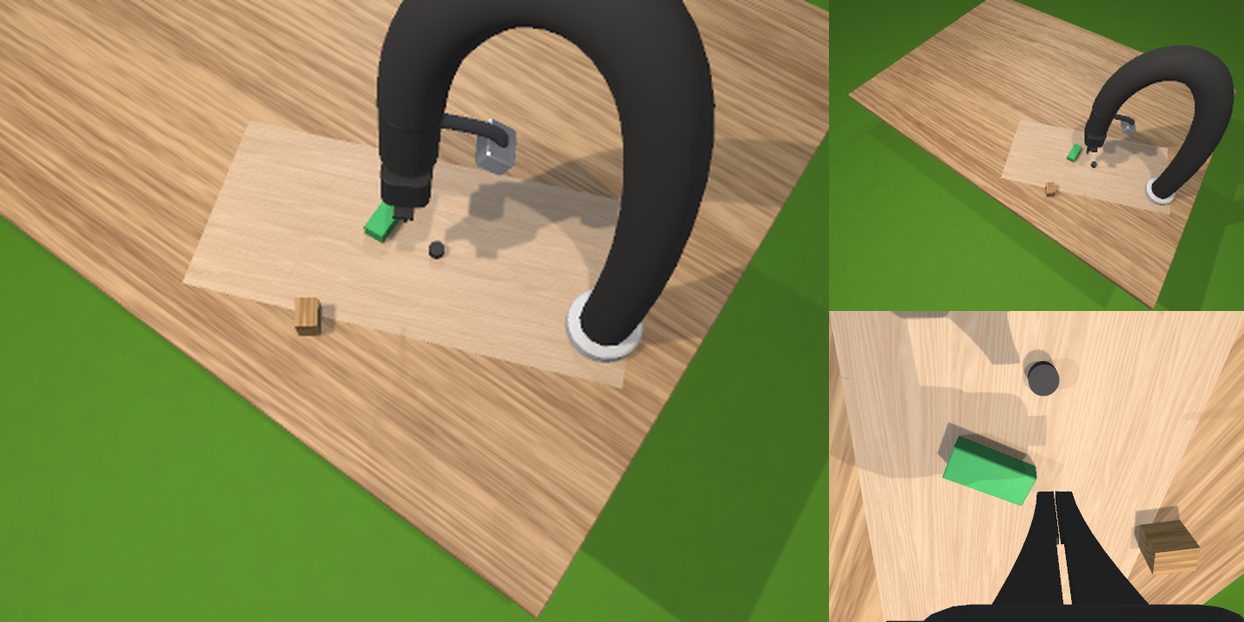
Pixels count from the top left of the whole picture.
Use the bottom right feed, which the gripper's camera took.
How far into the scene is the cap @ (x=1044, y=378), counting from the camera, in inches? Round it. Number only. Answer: 7
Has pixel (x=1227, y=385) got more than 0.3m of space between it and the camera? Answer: No
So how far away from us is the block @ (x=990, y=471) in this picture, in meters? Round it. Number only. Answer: 0.21
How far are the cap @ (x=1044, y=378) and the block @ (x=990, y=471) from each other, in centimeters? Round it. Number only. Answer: 7
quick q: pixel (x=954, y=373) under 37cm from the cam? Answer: Yes
